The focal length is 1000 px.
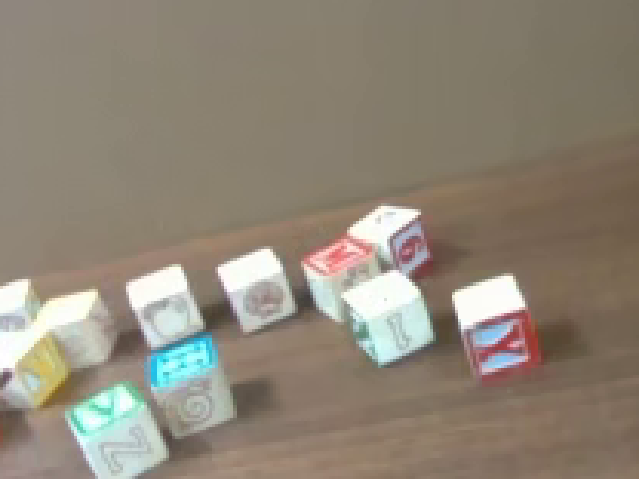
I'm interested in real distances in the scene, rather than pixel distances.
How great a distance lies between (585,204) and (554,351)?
0.454 feet

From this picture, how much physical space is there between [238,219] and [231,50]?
0.379 feet

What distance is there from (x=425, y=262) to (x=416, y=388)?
0.350ft

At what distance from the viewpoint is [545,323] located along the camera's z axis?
1.508ft

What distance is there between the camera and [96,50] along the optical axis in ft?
2.062

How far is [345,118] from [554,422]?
11.38 inches

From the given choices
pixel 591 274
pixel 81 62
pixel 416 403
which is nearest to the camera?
pixel 416 403

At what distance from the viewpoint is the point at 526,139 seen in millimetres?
624

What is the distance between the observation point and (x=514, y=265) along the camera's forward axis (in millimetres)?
515

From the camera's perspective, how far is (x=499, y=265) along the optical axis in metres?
0.520

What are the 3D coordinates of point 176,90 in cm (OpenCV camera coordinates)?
(-8.6, -9.3, 63.5)

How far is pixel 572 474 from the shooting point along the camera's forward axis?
0.366 meters

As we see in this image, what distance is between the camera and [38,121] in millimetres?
654

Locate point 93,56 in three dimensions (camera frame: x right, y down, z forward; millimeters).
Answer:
(-135, -112, 630)

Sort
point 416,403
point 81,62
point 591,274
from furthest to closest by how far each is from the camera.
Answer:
1. point 81,62
2. point 591,274
3. point 416,403

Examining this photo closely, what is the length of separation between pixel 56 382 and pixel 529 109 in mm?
315

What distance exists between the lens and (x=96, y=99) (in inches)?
25.31

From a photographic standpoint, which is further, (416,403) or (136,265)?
(136,265)

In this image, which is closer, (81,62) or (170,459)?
(170,459)

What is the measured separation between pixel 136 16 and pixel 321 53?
0.366 ft

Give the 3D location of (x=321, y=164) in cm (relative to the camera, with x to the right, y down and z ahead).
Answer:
(0.3, -4.9, 64.8)

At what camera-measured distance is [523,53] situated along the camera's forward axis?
23.54 inches
